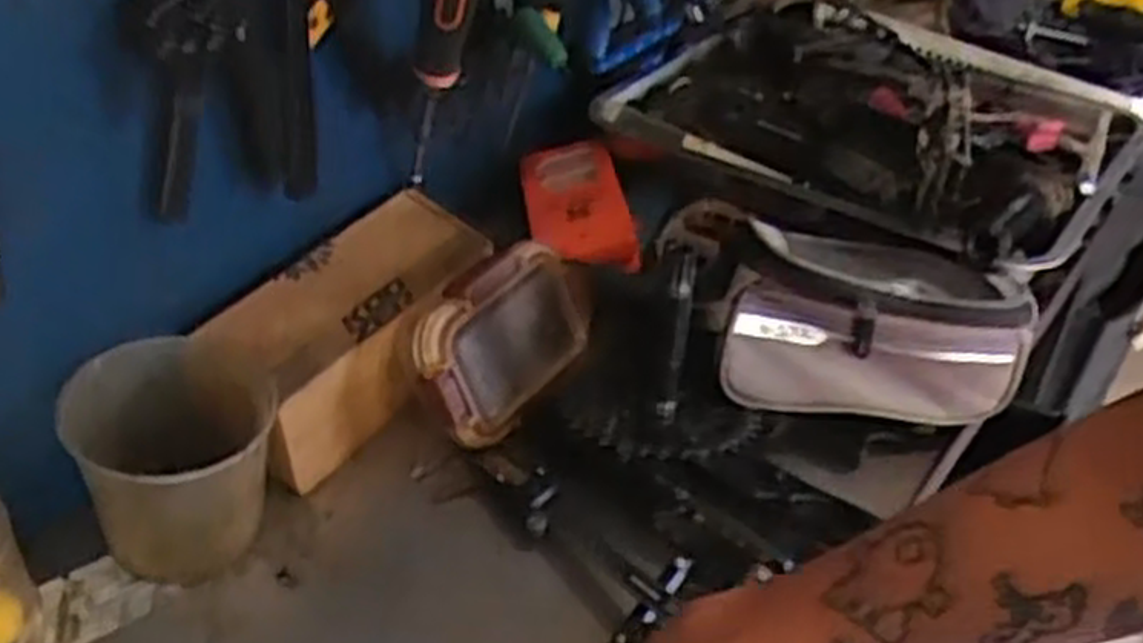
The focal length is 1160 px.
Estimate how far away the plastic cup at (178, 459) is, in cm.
68.6
